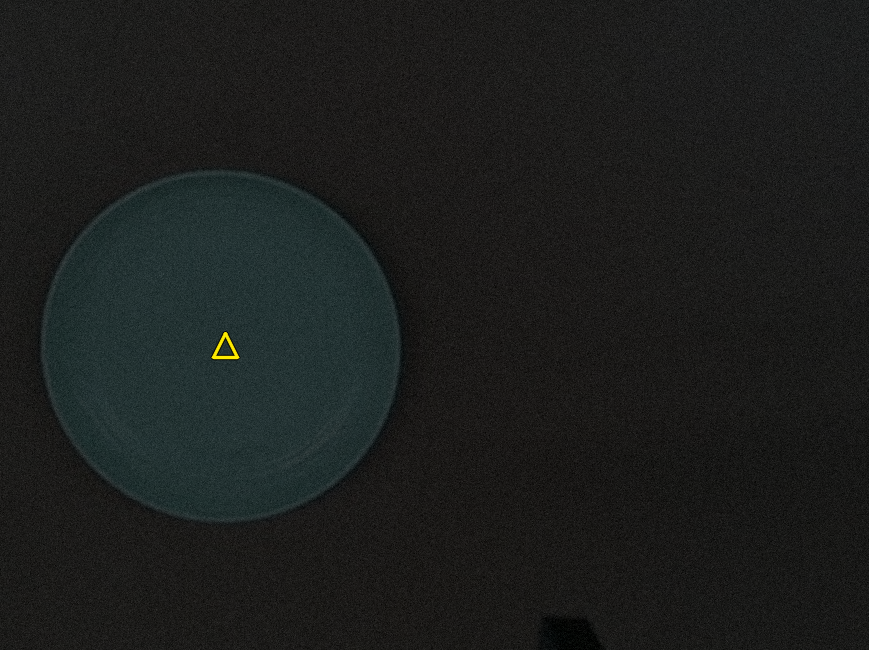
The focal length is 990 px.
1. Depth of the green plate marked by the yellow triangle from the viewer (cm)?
56.7 cm
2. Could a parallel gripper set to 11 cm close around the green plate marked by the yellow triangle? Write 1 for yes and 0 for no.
0
